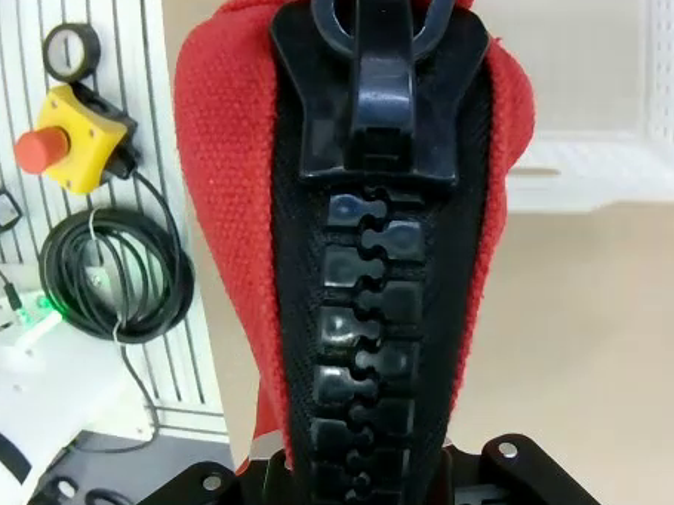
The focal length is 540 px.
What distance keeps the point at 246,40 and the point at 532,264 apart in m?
0.29

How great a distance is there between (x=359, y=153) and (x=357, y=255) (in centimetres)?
1.2

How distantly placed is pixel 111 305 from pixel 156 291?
64 mm

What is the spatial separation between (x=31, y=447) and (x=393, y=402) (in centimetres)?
50.2

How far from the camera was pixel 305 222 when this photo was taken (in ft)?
0.22

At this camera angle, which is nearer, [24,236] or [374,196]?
[374,196]

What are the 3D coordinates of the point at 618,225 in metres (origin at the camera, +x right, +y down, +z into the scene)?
(0.179, -0.017, 0.311)

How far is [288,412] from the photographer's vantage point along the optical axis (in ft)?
0.23

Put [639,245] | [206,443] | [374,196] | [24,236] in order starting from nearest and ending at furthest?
[374,196], [639,245], [24,236], [206,443]

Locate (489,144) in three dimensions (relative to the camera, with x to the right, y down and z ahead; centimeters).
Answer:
(2.1, -1.5, 7.1)

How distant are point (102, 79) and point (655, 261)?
48.9 cm

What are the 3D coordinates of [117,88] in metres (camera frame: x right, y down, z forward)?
(-0.206, -0.155, 0.463)

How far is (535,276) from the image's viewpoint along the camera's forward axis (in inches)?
13.11

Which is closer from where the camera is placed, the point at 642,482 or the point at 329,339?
the point at 329,339

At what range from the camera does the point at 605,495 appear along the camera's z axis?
0.40m

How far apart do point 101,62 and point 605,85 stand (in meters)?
0.43

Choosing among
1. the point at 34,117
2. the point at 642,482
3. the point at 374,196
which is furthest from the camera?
the point at 34,117

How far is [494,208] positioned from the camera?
71 mm

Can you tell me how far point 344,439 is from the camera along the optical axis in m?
0.07

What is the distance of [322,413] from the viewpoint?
6.8 cm

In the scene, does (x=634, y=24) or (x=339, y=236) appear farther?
(x=634, y=24)

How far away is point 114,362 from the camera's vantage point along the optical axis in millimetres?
556

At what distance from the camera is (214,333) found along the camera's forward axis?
15.33 inches
